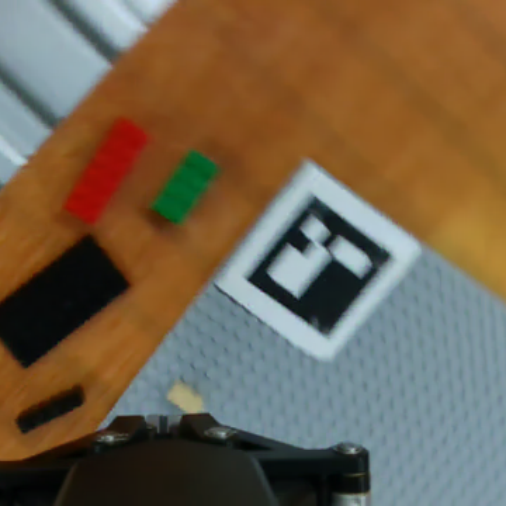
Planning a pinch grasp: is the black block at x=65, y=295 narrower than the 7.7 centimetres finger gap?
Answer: Yep.
